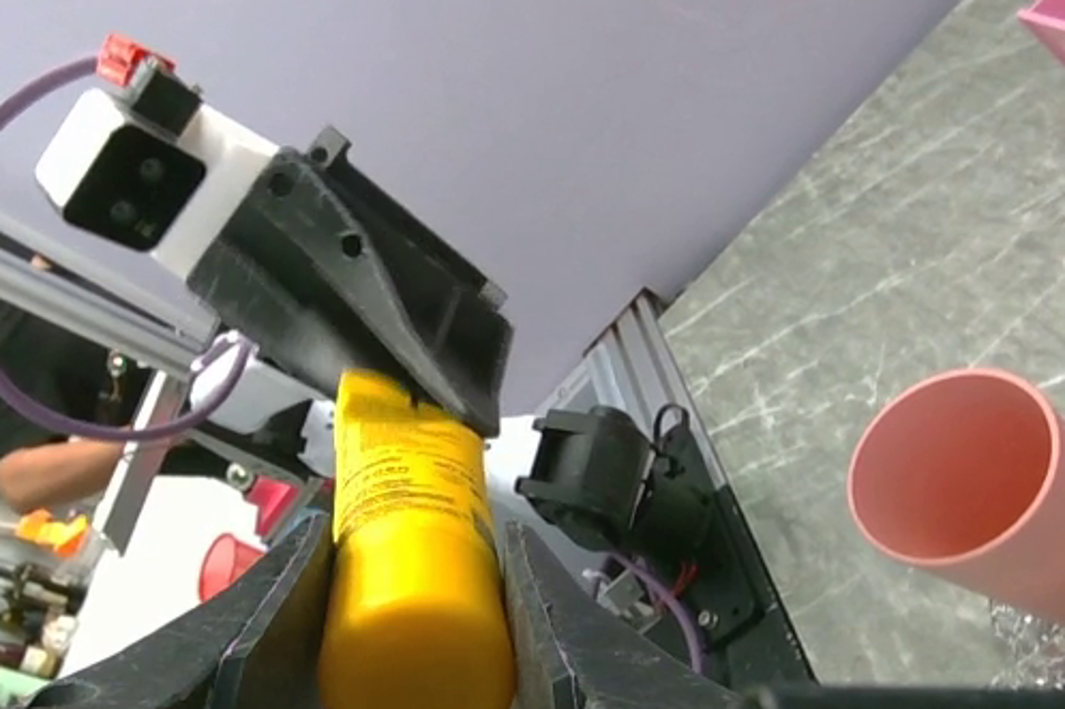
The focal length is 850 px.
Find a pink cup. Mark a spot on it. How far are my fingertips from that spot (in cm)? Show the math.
Where the fingertips would meet: at (420, 536), depth ≈ 14.9 cm
Pink cup: at (976, 489), depth ≈ 39.2 cm
Forward = object depth - fingertip depth = 39.2 - 14.9 = 24.3 cm
Right of the fingertips ≈ 25.2 cm
Down from the fingertips ≈ 0.8 cm
Distance = √(forward² + right² + down²) = √(24.3² + 25.2² + 0.8²) = 35.0 cm
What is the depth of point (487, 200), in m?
0.78
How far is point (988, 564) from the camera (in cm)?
31.9
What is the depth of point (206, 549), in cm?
278.0
